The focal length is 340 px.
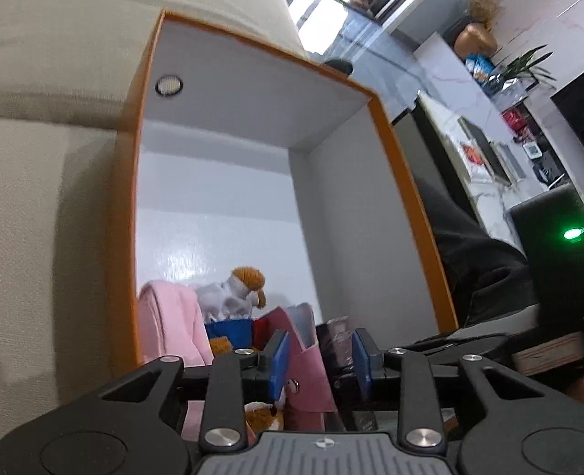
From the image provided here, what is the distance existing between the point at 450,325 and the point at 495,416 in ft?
0.571

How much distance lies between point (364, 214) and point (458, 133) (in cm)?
58.7

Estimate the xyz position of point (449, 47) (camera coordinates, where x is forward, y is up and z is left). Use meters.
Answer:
(1.980, 1.358, -1.059)

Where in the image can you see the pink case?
(310, 362)

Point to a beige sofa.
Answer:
(47, 87)

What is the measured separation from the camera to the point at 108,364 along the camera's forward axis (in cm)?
18.1

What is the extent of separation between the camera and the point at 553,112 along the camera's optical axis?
1.556 m

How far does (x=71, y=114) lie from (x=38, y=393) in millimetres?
225

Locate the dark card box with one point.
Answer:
(336, 334)

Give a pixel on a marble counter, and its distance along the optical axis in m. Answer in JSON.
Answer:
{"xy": [456, 100], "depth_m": 1.955}

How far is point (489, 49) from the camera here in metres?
1.825

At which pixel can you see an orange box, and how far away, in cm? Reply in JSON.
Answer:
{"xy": [131, 206], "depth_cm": 12.2}

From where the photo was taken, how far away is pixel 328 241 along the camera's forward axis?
322mm

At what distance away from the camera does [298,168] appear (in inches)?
13.59

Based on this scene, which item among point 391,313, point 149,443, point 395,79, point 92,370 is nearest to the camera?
point 149,443

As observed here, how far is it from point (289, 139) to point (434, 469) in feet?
1.049

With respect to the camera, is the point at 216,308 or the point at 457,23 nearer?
the point at 216,308

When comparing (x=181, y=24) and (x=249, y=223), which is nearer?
(x=181, y=24)

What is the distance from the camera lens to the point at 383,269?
10.74 inches

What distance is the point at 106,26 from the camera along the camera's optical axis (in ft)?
0.974

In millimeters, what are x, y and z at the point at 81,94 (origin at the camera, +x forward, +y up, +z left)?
(251, 130, 191)

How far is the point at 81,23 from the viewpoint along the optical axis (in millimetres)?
280
